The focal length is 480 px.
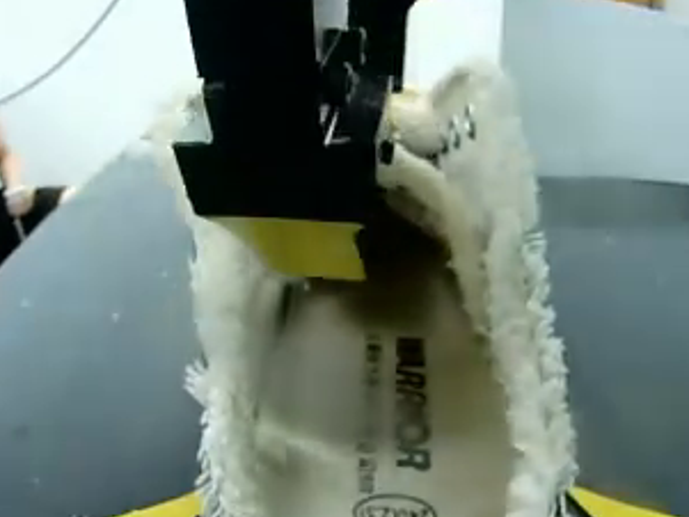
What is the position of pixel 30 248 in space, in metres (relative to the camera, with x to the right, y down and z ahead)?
(-0.234, -0.016, 0.309)

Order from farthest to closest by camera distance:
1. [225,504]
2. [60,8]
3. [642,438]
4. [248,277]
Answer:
1. [60,8]
2. [642,438]
3. [248,277]
4. [225,504]

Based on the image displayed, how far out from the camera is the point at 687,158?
0.324 m

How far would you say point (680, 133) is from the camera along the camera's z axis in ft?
1.033

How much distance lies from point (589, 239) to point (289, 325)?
0.617ft

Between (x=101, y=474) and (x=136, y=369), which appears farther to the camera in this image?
(x=136, y=369)

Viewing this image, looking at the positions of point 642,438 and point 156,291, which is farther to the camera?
point 156,291

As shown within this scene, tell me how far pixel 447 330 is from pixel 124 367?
0.127m

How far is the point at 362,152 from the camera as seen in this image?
0.069 metres

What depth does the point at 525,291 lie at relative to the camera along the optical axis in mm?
89

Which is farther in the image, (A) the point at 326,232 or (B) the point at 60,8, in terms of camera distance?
(B) the point at 60,8

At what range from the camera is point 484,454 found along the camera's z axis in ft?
0.326

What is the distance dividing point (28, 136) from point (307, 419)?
185.1 cm

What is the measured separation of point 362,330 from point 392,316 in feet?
0.034

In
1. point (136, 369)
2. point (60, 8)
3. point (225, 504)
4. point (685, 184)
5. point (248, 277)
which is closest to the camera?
point (225, 504)

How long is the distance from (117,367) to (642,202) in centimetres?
33.3

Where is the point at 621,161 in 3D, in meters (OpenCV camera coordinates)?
(0.211, -0.082, 0.329)

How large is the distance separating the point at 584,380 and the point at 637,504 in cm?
5.4

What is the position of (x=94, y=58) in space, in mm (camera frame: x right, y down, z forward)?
(-841, -691, 1380)

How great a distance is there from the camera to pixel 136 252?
27.3cm

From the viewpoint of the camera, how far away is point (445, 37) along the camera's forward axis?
0.454 m

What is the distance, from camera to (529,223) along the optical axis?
0.308ft

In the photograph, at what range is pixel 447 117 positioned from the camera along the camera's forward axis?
12.0 centimetres
